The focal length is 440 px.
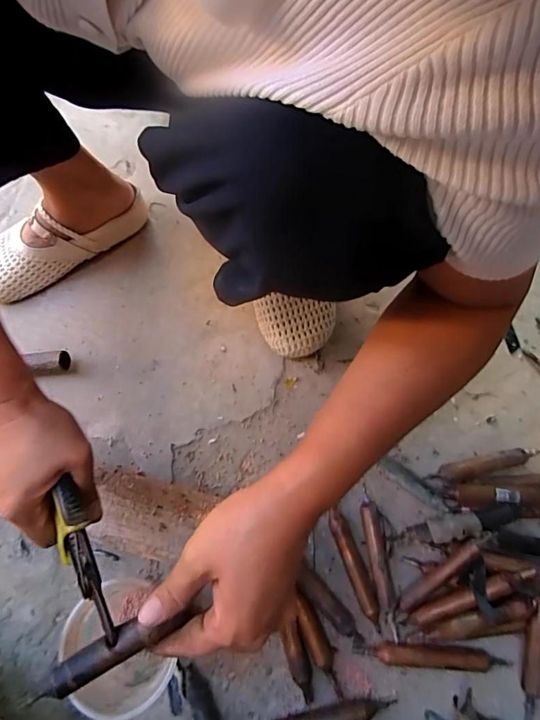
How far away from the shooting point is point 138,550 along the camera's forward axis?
43.8 centimetres

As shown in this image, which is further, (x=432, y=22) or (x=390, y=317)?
(x=390, y=317)

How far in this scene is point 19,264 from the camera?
0.554 m

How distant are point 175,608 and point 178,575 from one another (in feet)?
0.074

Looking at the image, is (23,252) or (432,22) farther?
(23,252)

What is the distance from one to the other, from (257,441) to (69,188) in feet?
1.293

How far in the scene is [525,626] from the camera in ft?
1.516

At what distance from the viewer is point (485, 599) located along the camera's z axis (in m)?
0.448

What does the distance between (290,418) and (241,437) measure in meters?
0.063

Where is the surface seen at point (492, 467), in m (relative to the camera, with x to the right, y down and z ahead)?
(0.247, 0.118, 0.515)

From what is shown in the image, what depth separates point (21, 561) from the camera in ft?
1.556

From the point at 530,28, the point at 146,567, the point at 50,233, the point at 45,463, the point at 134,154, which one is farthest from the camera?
the point at 134,154

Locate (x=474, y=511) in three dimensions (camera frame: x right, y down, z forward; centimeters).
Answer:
(21.5, 15.8, 49.1)

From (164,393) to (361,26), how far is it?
453 millimetres

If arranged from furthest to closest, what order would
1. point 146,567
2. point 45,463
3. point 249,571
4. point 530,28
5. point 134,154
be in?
point 134,154
point 146,567
point 45,463
point 249,571
point 530,28

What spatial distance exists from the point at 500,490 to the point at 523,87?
448 mm

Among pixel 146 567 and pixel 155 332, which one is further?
pixel 155 332

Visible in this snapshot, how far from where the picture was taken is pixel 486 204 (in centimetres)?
18.9

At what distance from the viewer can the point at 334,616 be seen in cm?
46.6

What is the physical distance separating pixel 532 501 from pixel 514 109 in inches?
18.42

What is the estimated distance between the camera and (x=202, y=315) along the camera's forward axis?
0.577 m

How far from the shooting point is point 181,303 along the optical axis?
1.909 feet

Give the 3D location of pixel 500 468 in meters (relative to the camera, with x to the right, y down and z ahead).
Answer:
(0.255, 0.119, 0.515)
